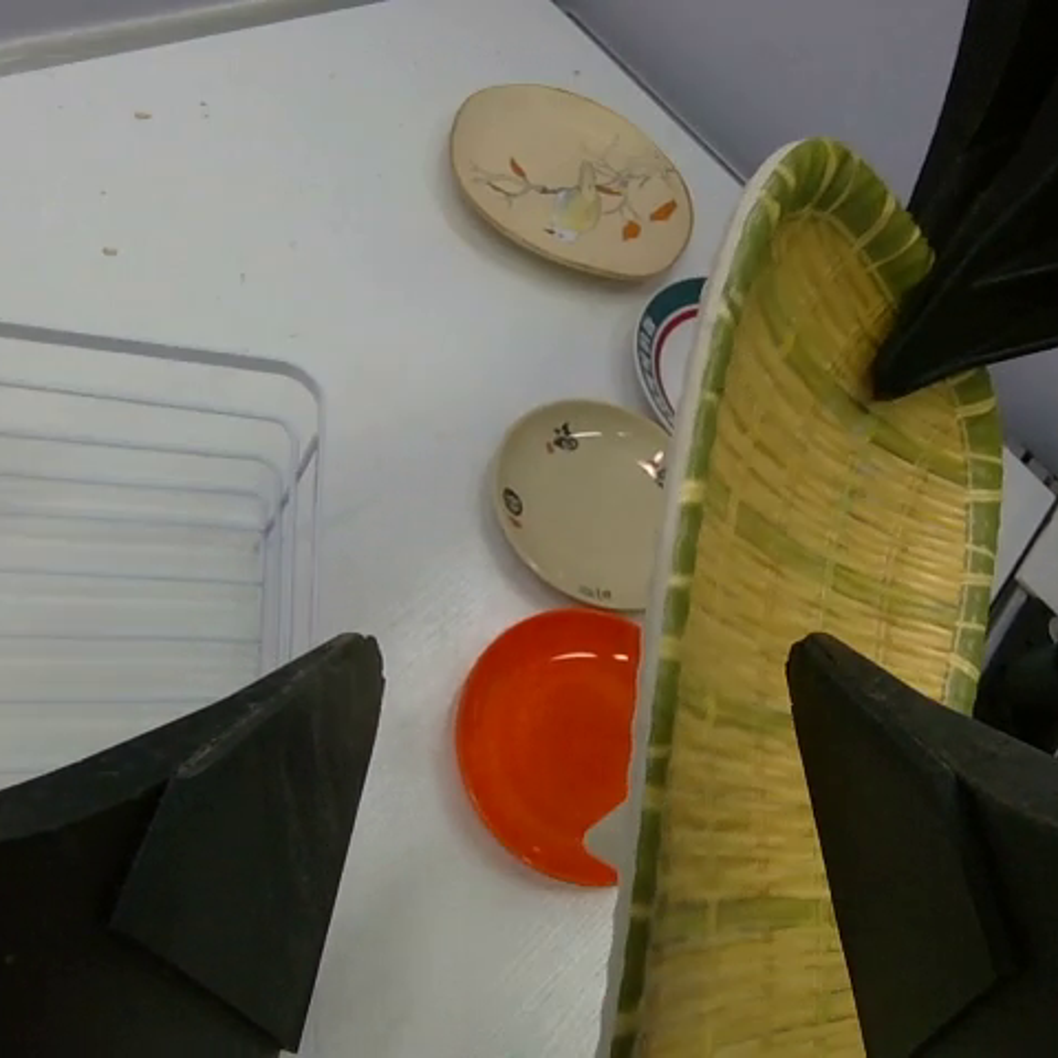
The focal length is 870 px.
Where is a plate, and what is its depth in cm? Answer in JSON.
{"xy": [554, 166], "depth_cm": 68.8}
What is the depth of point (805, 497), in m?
0.218
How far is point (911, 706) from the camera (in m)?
0.102
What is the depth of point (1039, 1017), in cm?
6.7
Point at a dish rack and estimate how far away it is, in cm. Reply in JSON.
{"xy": [113, 497], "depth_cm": 43.8}
